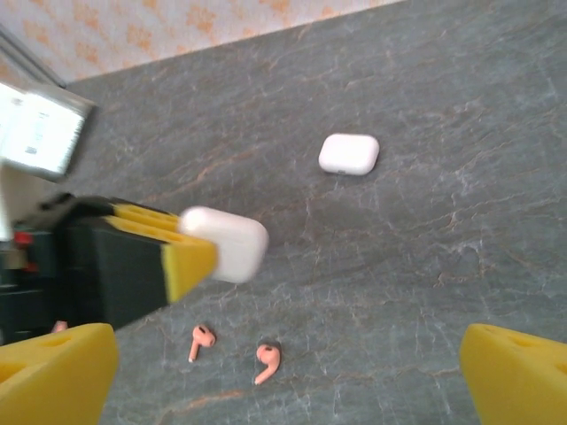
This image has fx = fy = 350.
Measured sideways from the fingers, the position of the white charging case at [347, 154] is 0.061 metres right.
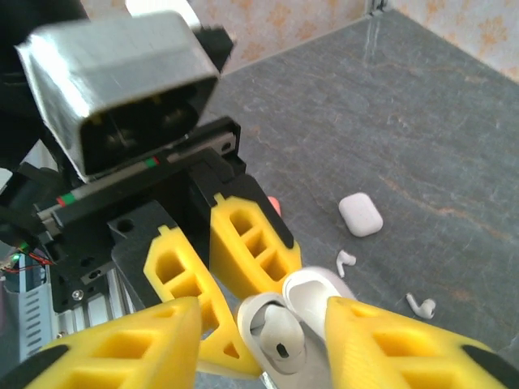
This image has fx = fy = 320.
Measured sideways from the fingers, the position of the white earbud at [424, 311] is 0.179 metres right.
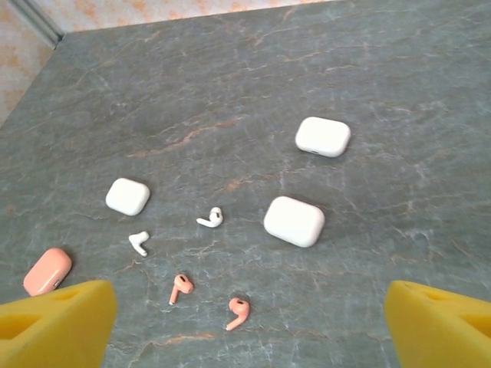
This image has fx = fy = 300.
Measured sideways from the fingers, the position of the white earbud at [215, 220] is 0.038 metres left.
